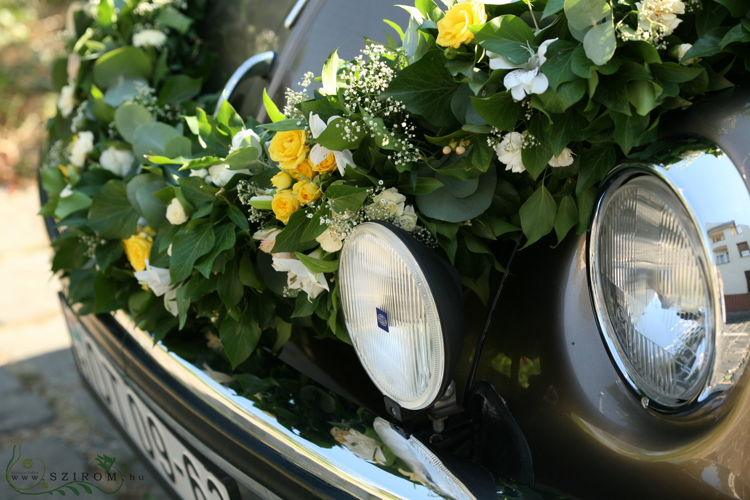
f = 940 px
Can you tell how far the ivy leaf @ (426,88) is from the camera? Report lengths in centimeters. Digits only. 78.1
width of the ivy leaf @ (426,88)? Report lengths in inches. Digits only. 2.4
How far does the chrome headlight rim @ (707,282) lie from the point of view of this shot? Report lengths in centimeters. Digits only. 65.5
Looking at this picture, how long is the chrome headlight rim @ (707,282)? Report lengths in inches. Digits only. 7.5
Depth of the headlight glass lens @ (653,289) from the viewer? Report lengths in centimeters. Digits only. 70.2
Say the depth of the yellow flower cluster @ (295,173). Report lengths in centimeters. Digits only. 85.3
